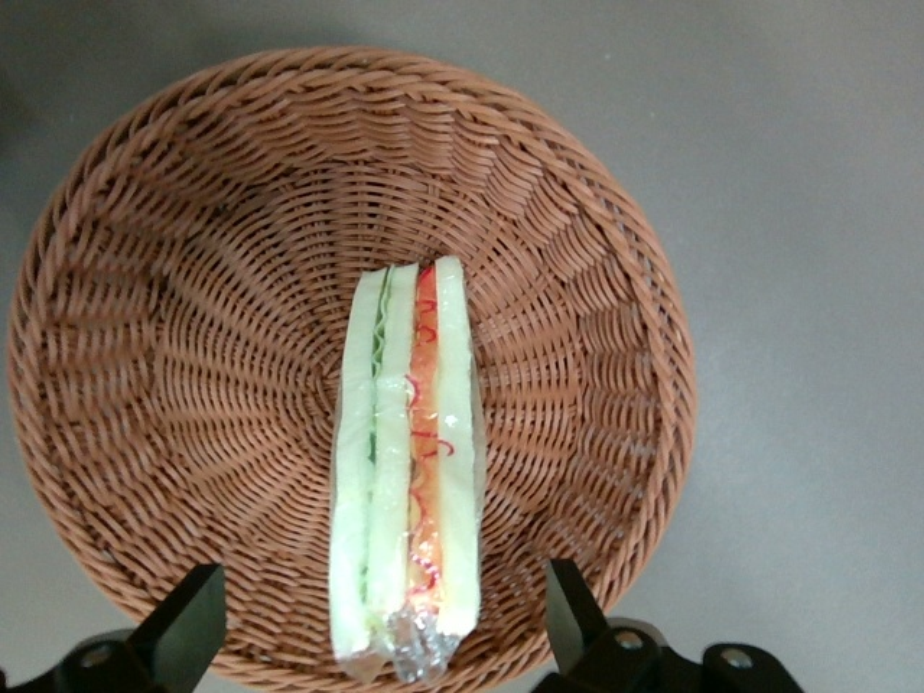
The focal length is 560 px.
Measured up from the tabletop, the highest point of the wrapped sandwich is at 13.5 centimeters.
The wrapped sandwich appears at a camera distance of 19.4 centimeters.
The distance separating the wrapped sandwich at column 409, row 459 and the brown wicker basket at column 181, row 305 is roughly 15.2 centimeters.
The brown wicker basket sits 26.9 centimeters from the camera.
